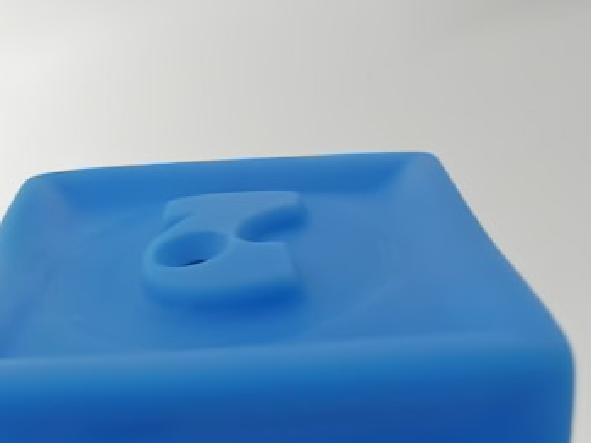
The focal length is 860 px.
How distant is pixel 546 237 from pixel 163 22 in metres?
0.128

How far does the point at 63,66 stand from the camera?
23.5 cm

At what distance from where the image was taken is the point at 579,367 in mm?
273

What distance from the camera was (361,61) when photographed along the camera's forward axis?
0.238 m

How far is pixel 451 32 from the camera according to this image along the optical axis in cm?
23.6

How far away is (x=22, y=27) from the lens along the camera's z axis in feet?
0.757

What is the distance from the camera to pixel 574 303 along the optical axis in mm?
265

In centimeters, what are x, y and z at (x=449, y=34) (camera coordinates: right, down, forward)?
(4.2, -5.2, 23.6)

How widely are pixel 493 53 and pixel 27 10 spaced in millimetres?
129

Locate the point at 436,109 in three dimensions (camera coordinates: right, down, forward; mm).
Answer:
(40, -32, 243)

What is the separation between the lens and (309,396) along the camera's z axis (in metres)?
0.072

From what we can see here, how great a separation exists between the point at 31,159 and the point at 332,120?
0.287 feet

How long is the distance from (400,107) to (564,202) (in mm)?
56

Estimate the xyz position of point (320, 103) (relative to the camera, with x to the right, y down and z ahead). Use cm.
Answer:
(0.7, -3.3, 24.2)

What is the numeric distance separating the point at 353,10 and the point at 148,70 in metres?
0.059

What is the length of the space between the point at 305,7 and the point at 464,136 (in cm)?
5.9

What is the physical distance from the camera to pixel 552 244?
0.259 metres

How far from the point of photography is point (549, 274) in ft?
0.859
